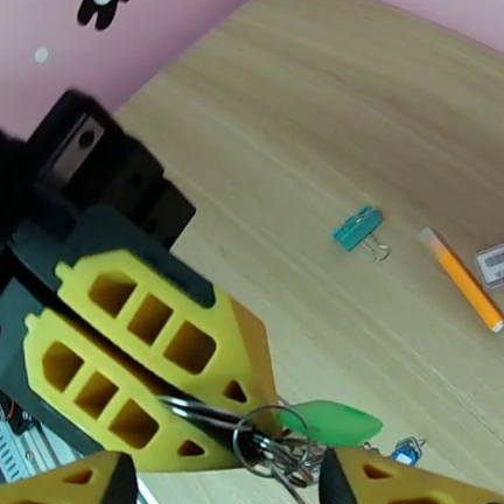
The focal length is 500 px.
Along the approach direction, how far is the orange pen past the fingertips? I need it in meters. Just the number.
0.328
Please report the distance between the fingertips and the teal clip at (358, 228). I need it in meters. Just the number.
0.446
How far apart sideways are the gripper tips and the orange pen, and in what direction? I need it in meters. Just the number. Count right as positive.
0.225
